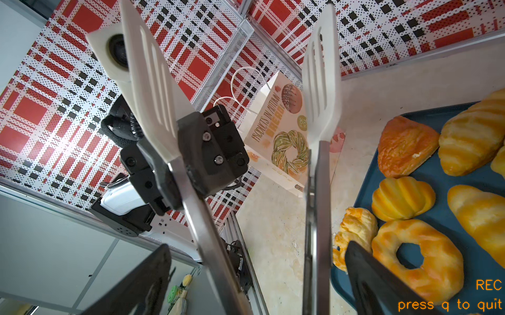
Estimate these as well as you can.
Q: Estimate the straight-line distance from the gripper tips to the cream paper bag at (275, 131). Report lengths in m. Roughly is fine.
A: 0.34 meters
